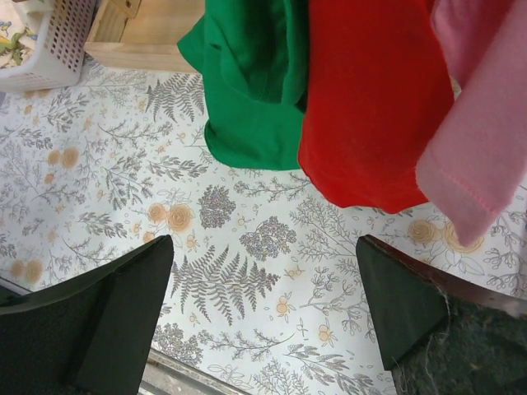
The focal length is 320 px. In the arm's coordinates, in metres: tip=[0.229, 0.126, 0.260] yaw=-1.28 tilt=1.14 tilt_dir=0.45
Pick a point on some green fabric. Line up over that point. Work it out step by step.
Green fabric: pixel (248, 45)
Where the gripper would land: (338, 264)
Error right in the image: about -0.007 m
Error up in the image: about 0.102 m
Image right, in the arm's axes = (cos(yaw), sin(yaw)) = (cos(-1.28), sin(-1.28)) = (0.287, -0.958)
Image up, in the arm's axes = (-sin(yaw), cos(yaw)) = (0.958, 0.287)
Move = error right * image right + error up * image up = -0.007 * (0.287, -0.958) + 0.102 * (0.958, 0.287) = (0.096, 0.036) m
Target = tip + move = (0.229, 0.126) + (0.096, 0.036) = (0.325, 0.162) m
Length of the move = sqrt(0.096^2 + 0.036^2) = 0.103 m
Lined up to begin with (within 0.02 m)? 0.103 >= 0.02, so no
